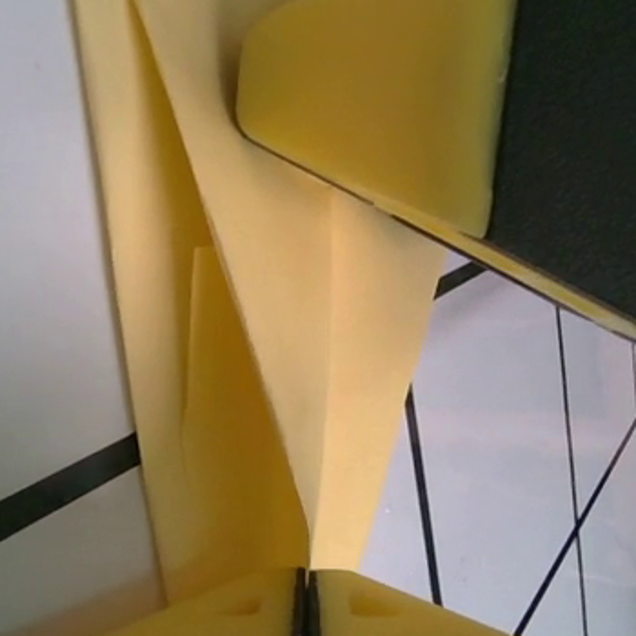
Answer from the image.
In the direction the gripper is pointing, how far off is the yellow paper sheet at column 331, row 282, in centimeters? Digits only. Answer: 4
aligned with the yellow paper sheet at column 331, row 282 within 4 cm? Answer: Yes.
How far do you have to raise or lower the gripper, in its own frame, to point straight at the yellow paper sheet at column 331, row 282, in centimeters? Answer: 3 up
